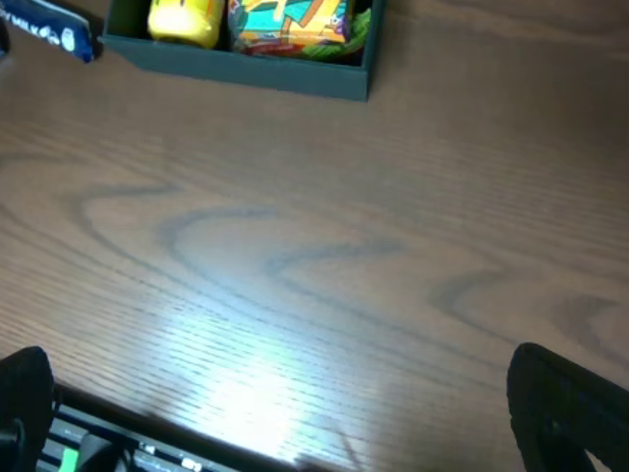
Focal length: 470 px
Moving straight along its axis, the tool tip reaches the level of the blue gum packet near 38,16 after 14.7 in.
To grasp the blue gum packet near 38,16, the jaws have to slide left.
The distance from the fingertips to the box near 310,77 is 11.3 in.
